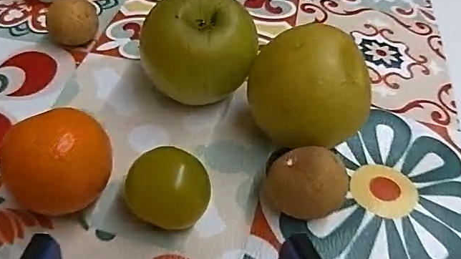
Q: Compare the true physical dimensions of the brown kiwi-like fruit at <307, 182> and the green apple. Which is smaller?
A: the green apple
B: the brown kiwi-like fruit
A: B
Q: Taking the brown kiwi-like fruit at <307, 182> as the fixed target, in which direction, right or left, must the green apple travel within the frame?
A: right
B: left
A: A
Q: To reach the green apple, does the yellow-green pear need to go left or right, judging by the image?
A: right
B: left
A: B
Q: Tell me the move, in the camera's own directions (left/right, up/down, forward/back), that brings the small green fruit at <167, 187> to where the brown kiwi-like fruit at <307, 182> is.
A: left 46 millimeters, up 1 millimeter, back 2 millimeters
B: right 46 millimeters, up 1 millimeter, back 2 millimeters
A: B
